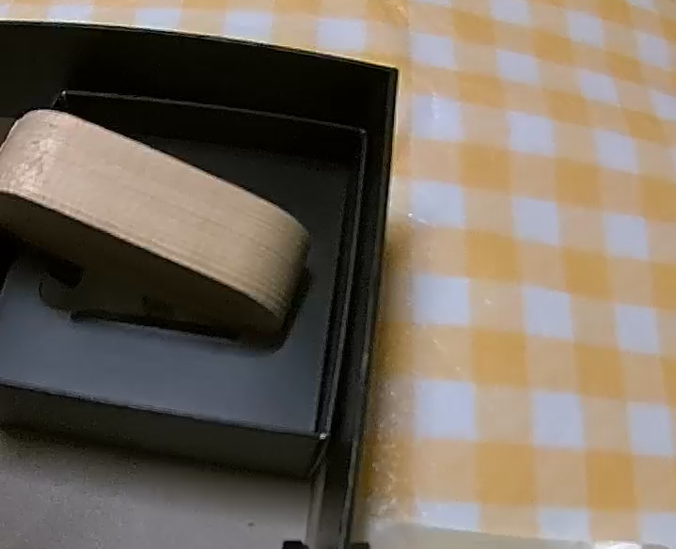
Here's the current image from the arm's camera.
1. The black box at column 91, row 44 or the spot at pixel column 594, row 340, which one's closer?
black box at column 91, row 44
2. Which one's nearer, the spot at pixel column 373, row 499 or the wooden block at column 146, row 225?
wooden block at column 146, row 225
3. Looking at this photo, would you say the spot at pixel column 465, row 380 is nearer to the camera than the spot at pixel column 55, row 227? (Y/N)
N.
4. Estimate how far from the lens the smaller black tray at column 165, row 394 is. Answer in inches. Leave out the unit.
6.6
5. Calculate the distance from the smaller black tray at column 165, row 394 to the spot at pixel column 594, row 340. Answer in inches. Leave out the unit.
5.8
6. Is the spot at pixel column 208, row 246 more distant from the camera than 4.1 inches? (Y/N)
Y.
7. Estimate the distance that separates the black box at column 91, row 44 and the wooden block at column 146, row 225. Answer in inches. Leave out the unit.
2.8
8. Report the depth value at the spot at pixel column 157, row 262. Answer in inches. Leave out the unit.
6.3
